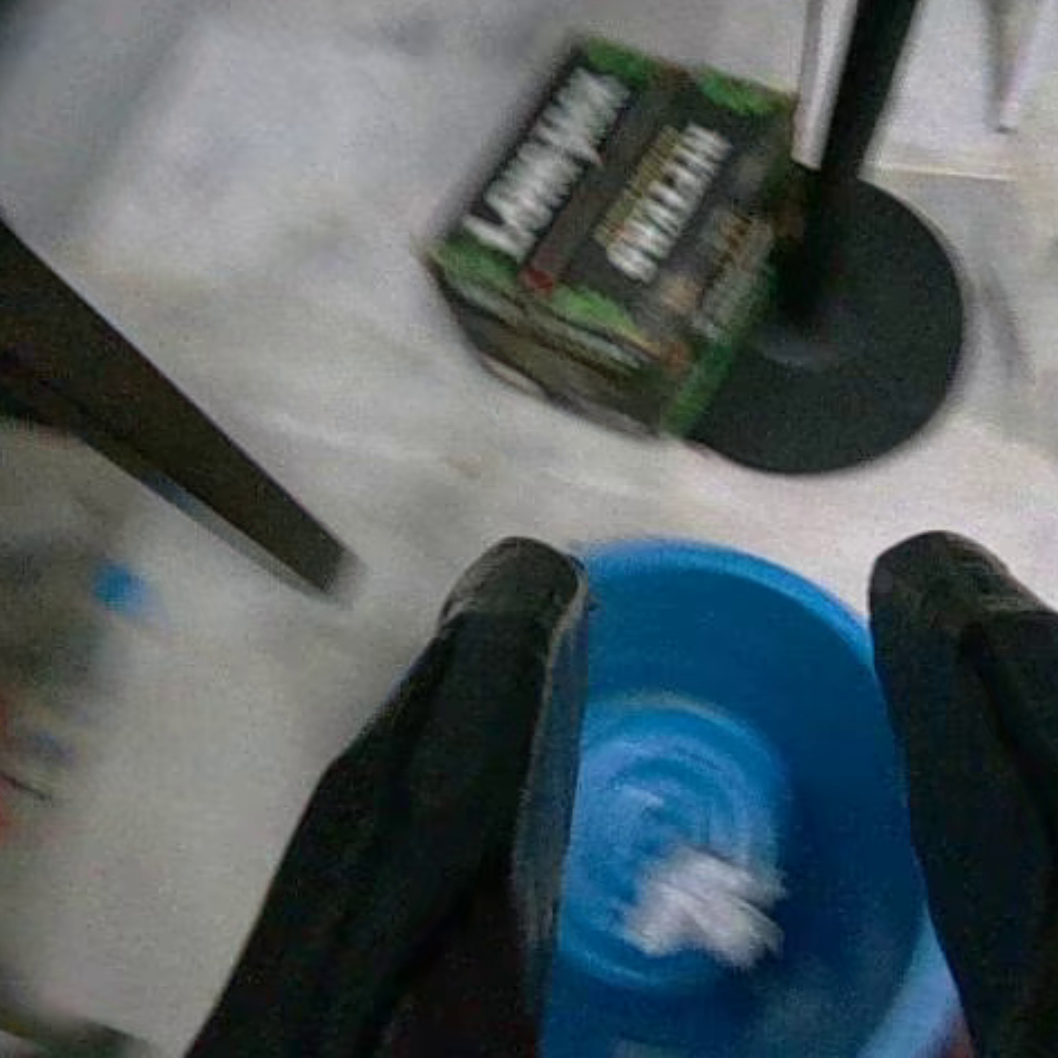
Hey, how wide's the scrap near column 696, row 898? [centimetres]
6.1cm.
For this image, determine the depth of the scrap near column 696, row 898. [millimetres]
589mm.
